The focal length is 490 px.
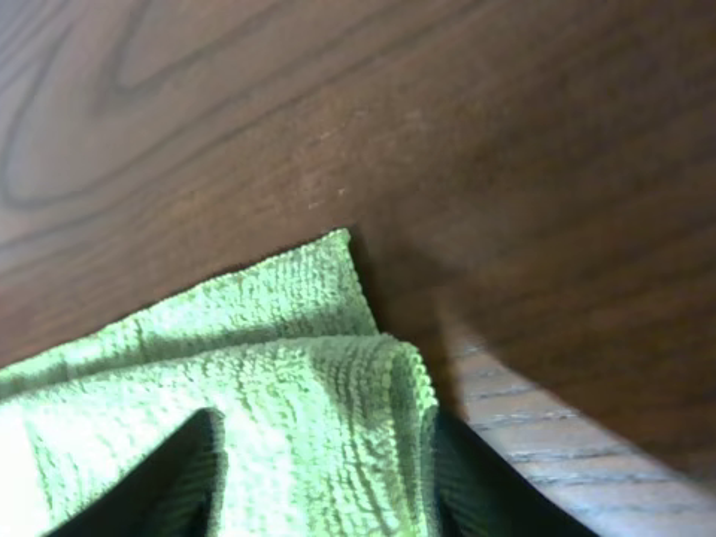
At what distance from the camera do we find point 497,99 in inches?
4.43

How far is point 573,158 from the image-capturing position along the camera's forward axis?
0.345ft

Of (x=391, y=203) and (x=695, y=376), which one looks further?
(x=391, y=203)

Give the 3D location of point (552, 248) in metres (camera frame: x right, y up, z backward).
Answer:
(0.042, 0.004, -0.108)

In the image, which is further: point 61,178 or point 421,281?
point 61,178

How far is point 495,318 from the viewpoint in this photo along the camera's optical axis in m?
0.115

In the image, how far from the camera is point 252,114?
150mm

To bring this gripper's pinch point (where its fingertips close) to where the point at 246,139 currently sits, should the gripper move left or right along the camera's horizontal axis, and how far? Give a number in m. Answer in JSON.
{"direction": "left", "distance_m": 0.027}

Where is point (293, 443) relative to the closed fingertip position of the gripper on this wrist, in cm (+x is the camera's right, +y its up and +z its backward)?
(-0.8, -0.9, -2.4)

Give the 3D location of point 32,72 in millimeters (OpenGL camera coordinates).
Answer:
(-159, 96, -221)

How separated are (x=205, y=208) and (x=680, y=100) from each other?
0.132 metres

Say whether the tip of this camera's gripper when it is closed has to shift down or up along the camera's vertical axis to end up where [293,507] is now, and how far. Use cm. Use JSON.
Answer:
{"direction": "down", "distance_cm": 2.6}

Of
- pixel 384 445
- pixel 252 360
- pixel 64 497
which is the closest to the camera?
pixel 384 445

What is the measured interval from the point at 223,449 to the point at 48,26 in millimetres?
211

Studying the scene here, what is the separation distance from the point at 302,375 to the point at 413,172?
0.057 metres

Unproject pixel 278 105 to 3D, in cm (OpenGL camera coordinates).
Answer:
(-2.4, 4.9, -14.5)

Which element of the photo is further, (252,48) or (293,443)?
(252,48)

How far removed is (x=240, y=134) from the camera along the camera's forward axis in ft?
0.500

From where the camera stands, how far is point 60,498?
0.191 meters

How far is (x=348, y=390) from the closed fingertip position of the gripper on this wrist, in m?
0.016

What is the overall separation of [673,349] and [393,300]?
0.197ft

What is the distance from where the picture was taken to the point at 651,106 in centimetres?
9.8

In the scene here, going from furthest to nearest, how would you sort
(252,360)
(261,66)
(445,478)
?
(261,66) → (252,360) → (445,478)

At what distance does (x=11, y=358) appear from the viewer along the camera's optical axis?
0.242m

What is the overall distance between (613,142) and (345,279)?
68 millimetres

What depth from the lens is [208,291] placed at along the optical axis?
15.7cm

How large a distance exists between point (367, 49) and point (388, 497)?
0.110 m
